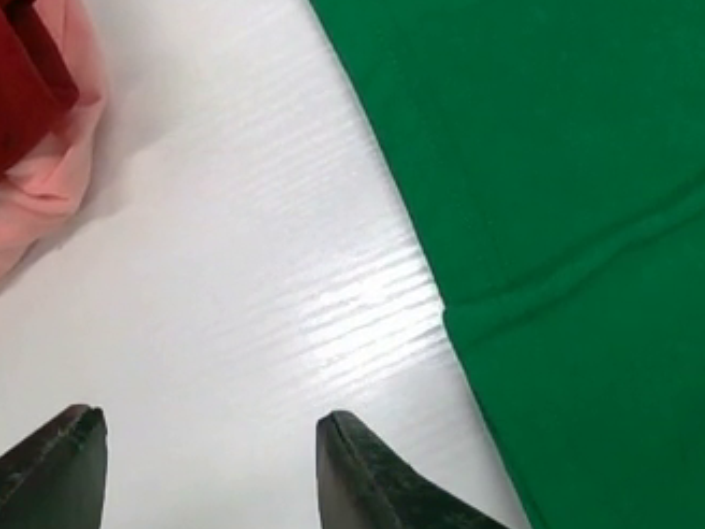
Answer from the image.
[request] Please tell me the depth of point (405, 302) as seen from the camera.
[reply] Around 0.251 meters.
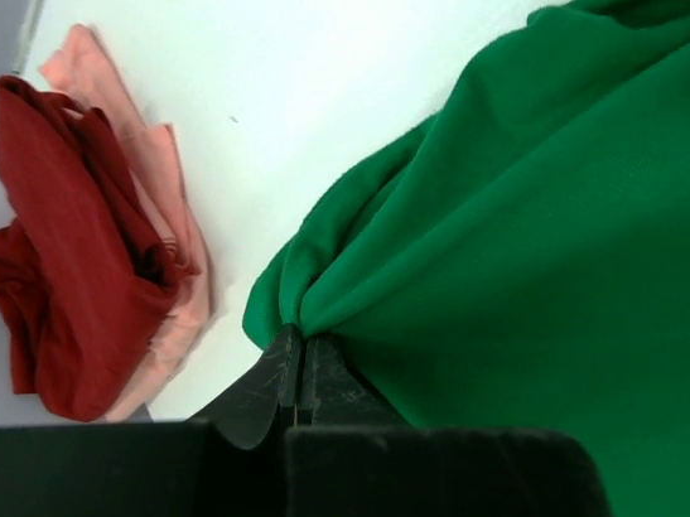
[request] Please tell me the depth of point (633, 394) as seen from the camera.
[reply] Around 0.169 meters.
